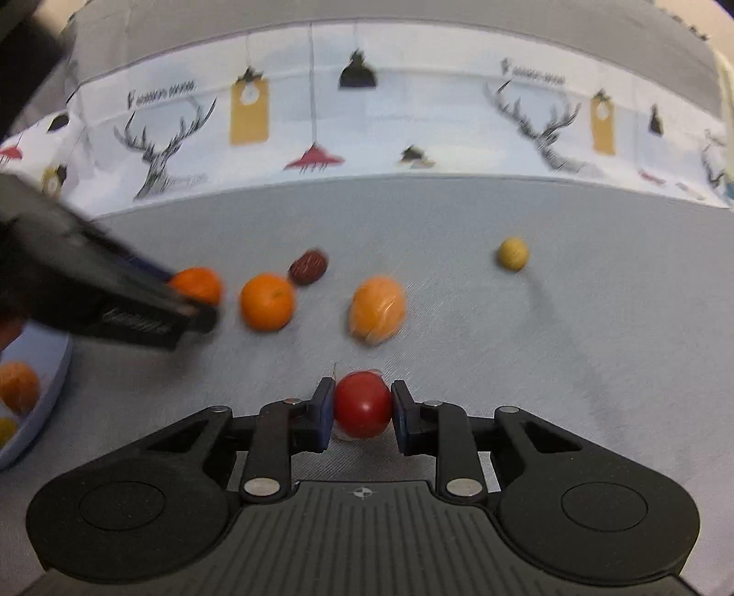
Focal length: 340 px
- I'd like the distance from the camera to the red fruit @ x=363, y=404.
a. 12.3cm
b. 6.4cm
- a.
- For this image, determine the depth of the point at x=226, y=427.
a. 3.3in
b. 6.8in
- a.
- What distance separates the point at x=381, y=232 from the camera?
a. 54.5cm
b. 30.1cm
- b.
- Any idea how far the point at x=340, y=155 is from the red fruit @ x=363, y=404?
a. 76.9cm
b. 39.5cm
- b.
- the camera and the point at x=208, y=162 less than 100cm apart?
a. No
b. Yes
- b.
